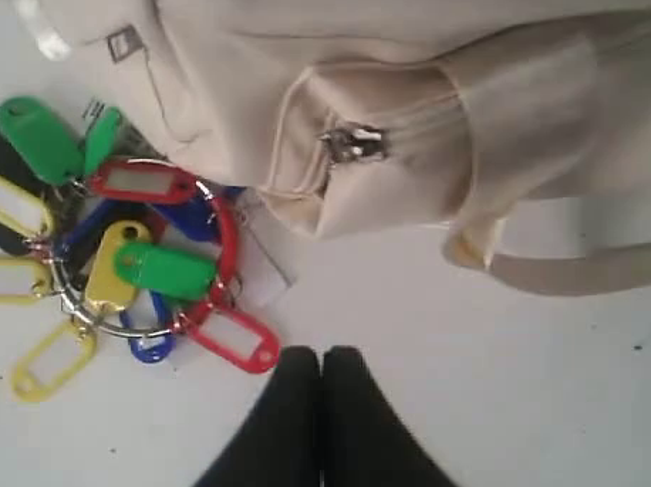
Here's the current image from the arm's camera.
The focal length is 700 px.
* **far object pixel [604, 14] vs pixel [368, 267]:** pixel [368, 267]
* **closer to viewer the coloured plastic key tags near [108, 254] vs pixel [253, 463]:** pixel [253, 463]
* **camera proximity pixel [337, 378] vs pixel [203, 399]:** pixel [337, 378]
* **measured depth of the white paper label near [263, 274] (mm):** 345
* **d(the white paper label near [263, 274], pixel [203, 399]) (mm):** 68
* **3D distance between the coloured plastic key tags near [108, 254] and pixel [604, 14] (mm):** 235
